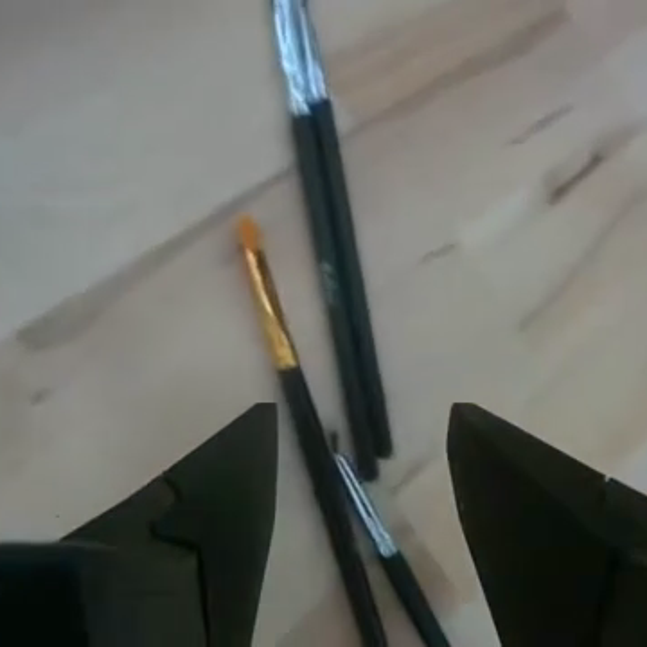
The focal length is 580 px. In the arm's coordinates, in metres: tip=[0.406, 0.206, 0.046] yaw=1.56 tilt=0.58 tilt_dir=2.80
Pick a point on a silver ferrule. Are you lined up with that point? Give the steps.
Silver ferrule: at (360, 500)
Where the gripper would land: (321, 435)
Gap right in the image ≈ 0.011 m
Gap up in the image ≈ -0.018 m
Image right, in the arm's axes = (cos(yaw), sin(yaw)) = (cos(1.56), sin(1.56)) = (0.011, 1.000)
Image up, in the arm's axes = (-sin(yaw), cos(yaw)) = (-1.000, 0.011)
Move = gap right × image right + gap up × image up = 0.011 × (0.011, 1.000) + (-0.018) × (-1.000, 0.011) = (0.018, 0.011) m
Goal = tip + move = (0.406, 0.206) + (0.018, 0.011) = (0.424, 0.217) m
Distance to move = √(0.018² + 0.011²) = 0.021 m
Lined up (within 0.02 m)? 0.021 ≥ 0.02, so no
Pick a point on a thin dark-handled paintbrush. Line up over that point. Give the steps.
Thin dark-handled paintbrush: at (301, 403)
Where the gripper would land: (321, 435)
Gap right in the image ≈ -0.005 m
Gap up in the image ≈ 0.009 m
Image right, in the arm's axes = (cos(yaw), sin(yaw)) = (cos(1.56), sin(1.56)) = (0.011, 1.000)
Image up, in the arm's axes = (-sin(yaw), cos(yaw)) = (-1.000, 0.011)
Move = gap right × image right + gap up × image up = -0.005 × (0.011, 1.000) + 0.009 × (-1.000, 0.011) = (-0.009, -0.005) m
Goal = tip + move = (0.406, 0.206) + (-0.009, -0.005) = (0.397, 0.201) m
Distance to move = √((-0.009)² + (-0.005)²) = 0.010 m
Lined up before the move (within 0.02 m)? 0.010 < 0.02, so yes
